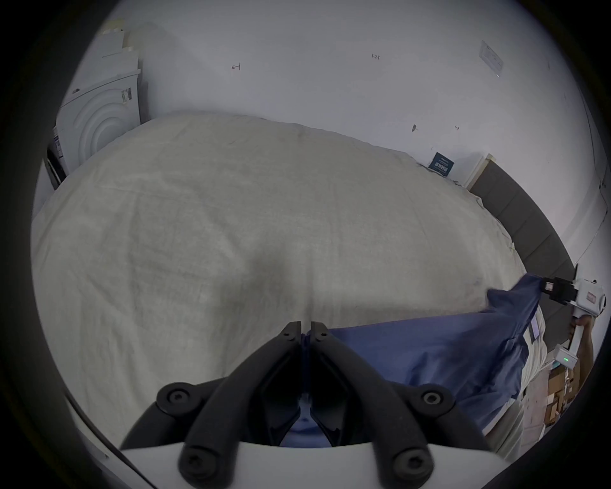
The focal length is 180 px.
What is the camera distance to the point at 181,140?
1.349ft

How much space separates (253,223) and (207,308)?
0.465ft

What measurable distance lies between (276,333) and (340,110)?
0.979 meters

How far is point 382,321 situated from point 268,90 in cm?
102.6

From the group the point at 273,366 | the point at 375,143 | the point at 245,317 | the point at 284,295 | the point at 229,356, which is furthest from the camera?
the point at 375,143

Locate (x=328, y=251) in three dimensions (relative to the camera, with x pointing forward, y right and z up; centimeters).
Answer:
(26.7, 3.3, -0.9)

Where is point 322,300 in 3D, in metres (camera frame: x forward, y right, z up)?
(0.218, 0.020, -0.069)

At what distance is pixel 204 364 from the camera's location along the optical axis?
14.0 centimetres

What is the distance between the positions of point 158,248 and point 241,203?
6.01 inches

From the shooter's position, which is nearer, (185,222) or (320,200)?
(185,222)

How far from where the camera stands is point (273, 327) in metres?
0.185

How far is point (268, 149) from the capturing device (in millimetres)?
445

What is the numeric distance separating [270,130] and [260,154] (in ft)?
0.818

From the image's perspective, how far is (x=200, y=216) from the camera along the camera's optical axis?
251 mm

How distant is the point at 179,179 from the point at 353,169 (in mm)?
444

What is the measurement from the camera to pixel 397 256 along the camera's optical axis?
0.972ft

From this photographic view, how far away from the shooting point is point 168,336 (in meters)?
0.143

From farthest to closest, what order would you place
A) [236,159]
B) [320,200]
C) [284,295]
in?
[236,159]
[320,200]
[284,295]

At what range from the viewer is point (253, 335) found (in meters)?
0.175

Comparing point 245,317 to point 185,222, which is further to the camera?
point 185,222

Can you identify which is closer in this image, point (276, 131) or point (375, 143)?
point (276, 131)

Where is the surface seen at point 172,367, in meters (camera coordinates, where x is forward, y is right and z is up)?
(0.125, -0.140, -0.128)

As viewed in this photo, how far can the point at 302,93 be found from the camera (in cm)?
68.3
